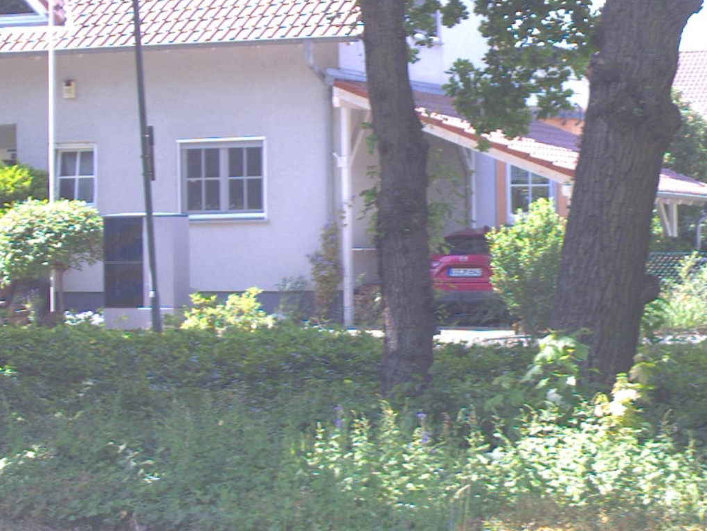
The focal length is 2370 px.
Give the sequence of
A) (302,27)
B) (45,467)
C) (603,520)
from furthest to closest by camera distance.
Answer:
(302,27), (45,467), (603,520)

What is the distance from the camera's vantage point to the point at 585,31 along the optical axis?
2052 cm

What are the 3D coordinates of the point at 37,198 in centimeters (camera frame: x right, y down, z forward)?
(-480, -100, 3615)

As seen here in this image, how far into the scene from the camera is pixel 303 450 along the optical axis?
41.3 ft

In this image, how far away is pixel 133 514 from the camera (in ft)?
40.1

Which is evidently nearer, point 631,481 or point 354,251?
point 631,481

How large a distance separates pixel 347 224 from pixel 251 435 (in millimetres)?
20515

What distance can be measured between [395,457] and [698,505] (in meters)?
3.43

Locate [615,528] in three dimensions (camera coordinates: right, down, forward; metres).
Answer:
(1.11, 1.11, 10.03)

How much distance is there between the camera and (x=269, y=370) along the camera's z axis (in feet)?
62.9

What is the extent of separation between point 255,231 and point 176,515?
77.2ft

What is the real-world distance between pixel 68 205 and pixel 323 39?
4.36 m

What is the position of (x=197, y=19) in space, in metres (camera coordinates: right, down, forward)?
(-2.34, -3.65, 35.50)

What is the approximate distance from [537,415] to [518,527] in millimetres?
2893

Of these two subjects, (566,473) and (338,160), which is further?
(338,160)

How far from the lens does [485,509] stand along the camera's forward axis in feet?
34.2

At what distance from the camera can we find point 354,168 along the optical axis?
34.8 meters

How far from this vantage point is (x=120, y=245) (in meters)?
33.9

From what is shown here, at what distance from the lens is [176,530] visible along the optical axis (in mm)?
11958

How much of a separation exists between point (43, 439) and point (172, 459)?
2126mm

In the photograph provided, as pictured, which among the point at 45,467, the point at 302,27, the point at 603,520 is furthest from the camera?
the point at 302,27

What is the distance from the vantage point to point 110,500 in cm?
1253

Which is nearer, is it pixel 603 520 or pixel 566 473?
pixel 603 520
